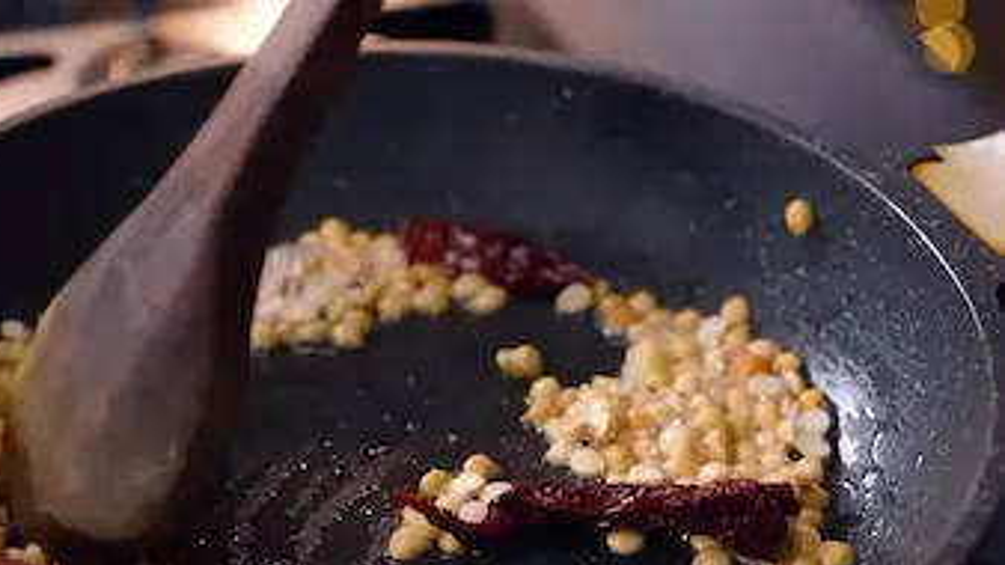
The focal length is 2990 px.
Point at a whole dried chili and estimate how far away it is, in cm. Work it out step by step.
Pixel: (634, 507)
Endpoints: (396, 498), (795, 512)
Apparent size = sqrt((795 - 396)^2 + (512 - 498)^2) = 399 px
Actual size ≈ 6.5 cm
Distance from the camera = focal length * actual size / apparent size = 2990 * 6.5 / 399 = 48.7 cm
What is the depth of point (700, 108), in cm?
53.2
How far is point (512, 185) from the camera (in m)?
0.558
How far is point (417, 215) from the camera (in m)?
0.564
